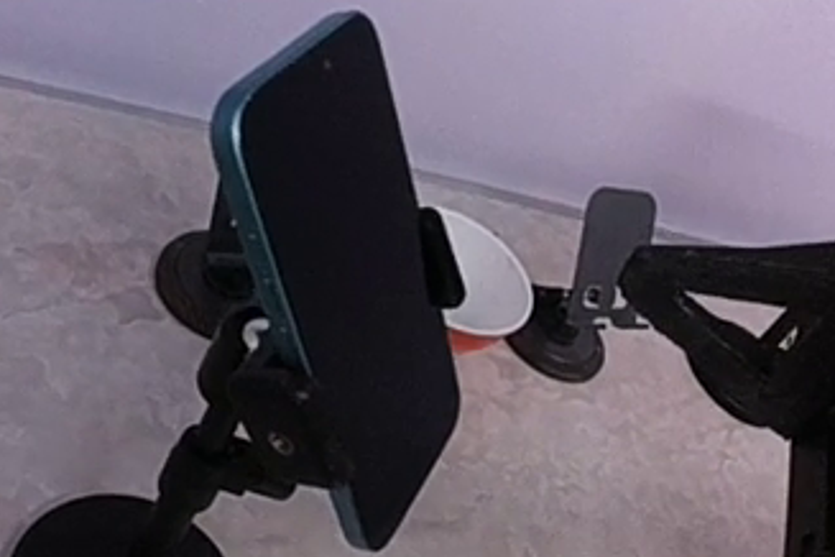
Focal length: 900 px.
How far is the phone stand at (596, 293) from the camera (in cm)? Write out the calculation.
Physical size ≈ 14.5 cm
Endpoints: (547, 373), (654, 202)
Size in the image = √((654 − 547)² + (373 − 202)²) = 202 px
Depth = focal length × physical size / size in the image = 900 × 14.5 / 202 = 64.6 cm
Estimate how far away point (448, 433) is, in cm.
28.4
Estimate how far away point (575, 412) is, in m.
0.613
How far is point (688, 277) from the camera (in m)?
0.212
